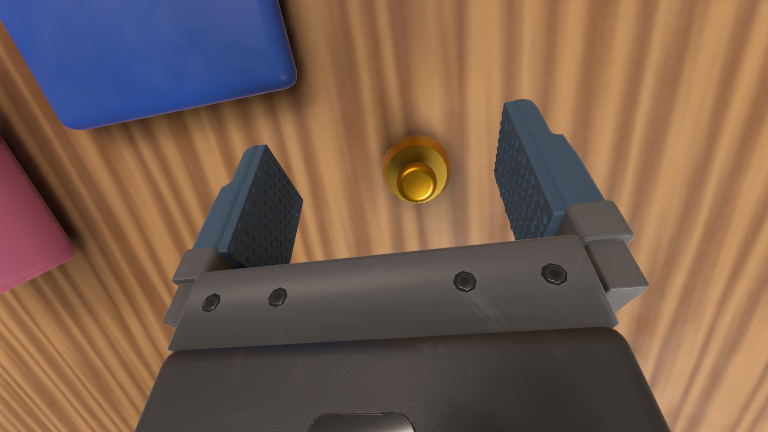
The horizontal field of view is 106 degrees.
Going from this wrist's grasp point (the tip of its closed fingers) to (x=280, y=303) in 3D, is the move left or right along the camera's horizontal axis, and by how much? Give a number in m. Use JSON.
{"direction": "left", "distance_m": 0.025}

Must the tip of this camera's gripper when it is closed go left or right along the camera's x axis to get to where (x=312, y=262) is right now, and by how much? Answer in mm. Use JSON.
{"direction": "left", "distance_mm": 19}

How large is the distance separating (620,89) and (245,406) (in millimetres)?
218

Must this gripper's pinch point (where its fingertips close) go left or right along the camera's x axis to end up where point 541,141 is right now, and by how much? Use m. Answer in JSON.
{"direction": "right", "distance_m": 0.048}

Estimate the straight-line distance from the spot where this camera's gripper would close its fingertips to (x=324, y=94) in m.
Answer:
0.078

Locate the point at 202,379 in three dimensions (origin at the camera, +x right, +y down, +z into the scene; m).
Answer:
(-0.037, 0.034, 0.060)

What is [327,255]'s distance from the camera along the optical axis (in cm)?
22.4

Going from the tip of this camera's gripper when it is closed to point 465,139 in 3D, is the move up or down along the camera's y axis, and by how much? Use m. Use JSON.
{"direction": "up", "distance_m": 0.022}

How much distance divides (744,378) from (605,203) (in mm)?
313

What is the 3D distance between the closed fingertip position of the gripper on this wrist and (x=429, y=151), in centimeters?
4.7

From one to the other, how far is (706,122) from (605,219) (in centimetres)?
16.8

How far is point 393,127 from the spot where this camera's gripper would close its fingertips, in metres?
0.060

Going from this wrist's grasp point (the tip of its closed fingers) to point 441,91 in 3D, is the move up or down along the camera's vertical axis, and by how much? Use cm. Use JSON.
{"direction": "up", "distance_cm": 4.8}

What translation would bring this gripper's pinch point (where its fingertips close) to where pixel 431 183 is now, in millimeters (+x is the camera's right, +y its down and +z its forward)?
(24, 8, 25)

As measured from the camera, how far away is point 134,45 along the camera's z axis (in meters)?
0.160

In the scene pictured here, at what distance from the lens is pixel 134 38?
158 millimetres

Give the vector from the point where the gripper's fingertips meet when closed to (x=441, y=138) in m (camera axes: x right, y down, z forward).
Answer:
(0.035, -0.023, 0.052)

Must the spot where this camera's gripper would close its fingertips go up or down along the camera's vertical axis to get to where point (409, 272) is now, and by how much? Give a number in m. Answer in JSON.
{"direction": "down", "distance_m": 0.038}

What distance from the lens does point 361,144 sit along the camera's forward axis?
0.187 m

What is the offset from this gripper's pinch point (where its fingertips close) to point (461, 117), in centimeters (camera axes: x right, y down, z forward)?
(4.6, -3.4, 4.6)
